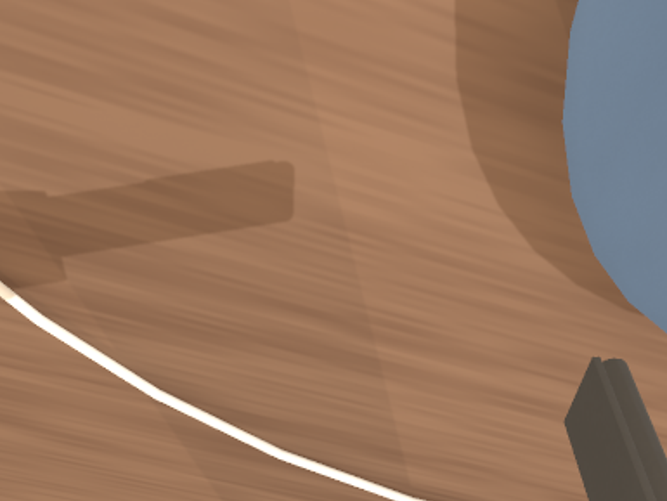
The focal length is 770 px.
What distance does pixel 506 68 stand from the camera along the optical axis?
0.547ft

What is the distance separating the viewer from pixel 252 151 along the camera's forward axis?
17.6cm

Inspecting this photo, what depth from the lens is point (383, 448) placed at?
25.0cm

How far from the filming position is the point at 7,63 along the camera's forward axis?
159 millimetres

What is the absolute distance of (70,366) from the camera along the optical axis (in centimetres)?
21.9

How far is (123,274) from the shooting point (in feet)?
0.65

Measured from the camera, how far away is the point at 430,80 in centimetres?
16.7

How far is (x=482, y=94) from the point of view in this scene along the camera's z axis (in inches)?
6.70
